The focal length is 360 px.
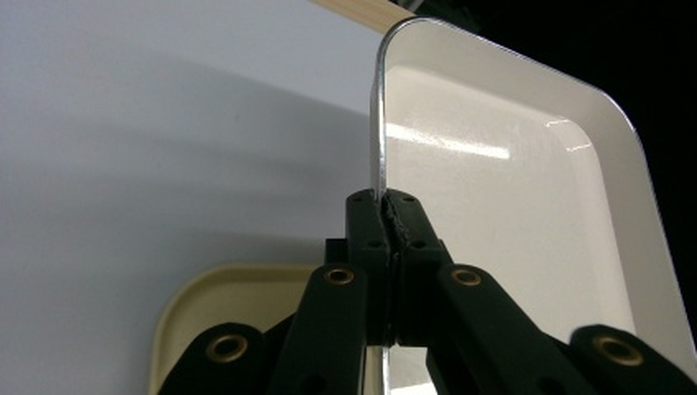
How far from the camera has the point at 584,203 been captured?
0.172m

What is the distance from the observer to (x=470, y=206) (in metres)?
0.143

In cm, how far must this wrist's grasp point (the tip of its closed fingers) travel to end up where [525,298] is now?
7.3

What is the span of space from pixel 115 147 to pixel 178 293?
0.269 feet

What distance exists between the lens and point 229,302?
0.576 feet

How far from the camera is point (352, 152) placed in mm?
267

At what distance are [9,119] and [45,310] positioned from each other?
8.8 cm

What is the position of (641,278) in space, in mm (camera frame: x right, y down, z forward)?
(132, 37, 160)

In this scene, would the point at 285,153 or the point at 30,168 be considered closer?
the point at 30,168

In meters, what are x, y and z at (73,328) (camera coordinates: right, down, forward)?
(-0.112, 0.053, 0.144)

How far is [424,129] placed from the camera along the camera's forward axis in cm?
14.4

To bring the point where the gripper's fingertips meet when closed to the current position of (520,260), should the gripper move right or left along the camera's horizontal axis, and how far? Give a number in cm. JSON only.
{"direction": "right", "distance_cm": 6.0}

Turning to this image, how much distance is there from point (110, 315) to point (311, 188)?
12.6cm

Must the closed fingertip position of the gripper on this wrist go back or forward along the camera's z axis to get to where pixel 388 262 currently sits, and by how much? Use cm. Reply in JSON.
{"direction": "back", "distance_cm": 4.2}

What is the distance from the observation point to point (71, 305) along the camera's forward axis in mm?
146

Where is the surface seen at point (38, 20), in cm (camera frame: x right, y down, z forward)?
(-16.0, -9.2, 18.4)

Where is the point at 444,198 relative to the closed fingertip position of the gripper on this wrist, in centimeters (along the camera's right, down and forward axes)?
(2.7, -0.7, 2.4)

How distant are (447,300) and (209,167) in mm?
175

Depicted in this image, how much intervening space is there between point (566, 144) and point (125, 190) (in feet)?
0.725

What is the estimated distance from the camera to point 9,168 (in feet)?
0.503

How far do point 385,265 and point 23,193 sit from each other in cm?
16.9

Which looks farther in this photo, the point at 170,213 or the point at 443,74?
the point at 170,213

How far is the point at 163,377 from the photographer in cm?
14.9

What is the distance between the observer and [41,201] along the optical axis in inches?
6.09

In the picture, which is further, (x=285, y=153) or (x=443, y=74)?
(x=285, y=153)
